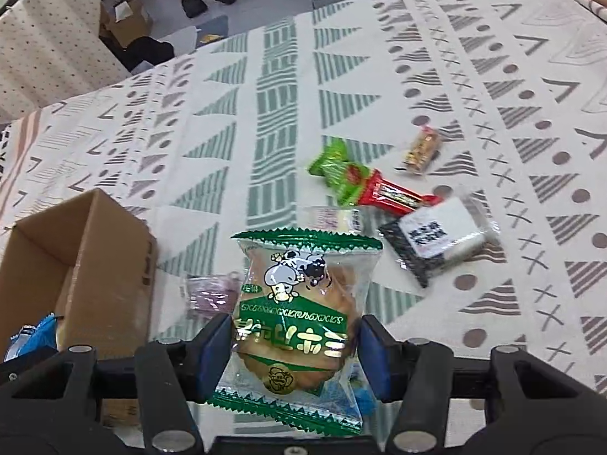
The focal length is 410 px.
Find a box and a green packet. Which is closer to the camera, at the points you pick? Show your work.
Box: pixel (80, 260), depth: about 29.7 cm
Green packet: pixel (297, 314), depth: about 13.0 cm
Comparison: 13.0 < 29.7
Closer: green packet
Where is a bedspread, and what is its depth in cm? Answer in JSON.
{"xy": [567, 125], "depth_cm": 33.1}
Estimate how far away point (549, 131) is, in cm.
33.6
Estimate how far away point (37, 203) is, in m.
0.589
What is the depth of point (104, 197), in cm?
34.3
